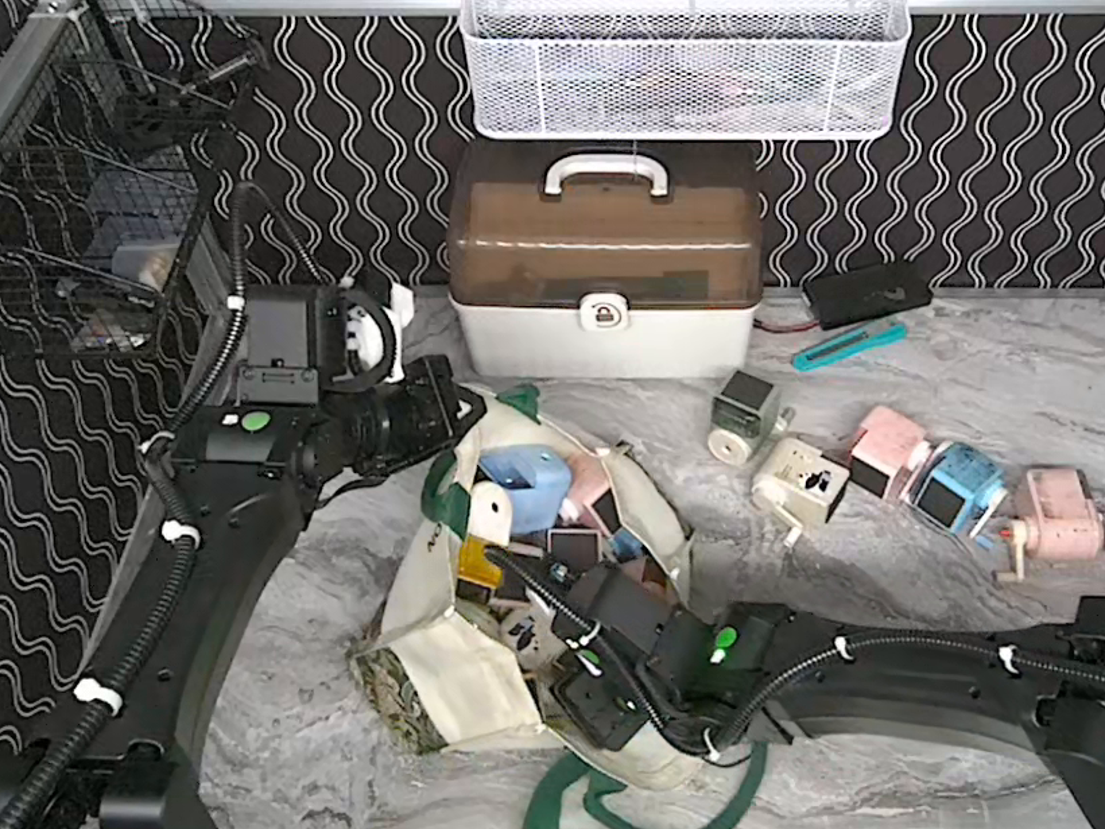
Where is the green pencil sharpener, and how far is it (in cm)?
(744, 409), 101.5 cm
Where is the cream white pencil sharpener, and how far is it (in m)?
(795, 483), 1.003 m
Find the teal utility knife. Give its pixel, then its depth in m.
(837, 347), 1.166 m
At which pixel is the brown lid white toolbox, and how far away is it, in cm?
(596, 259), 109.2 cm
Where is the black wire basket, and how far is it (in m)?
(68, 221), 0.953 m
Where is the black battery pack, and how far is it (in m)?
(853, 297), 1.201 m
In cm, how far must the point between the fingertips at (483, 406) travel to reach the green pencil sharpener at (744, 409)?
29.9
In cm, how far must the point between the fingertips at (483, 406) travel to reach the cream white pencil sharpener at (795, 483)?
34.2
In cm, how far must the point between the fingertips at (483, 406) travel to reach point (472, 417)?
2.8
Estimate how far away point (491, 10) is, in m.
0.943
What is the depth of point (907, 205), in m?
1.178
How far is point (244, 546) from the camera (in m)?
0.527
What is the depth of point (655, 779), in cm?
80.2
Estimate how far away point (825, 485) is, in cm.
100.1
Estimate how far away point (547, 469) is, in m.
0.910
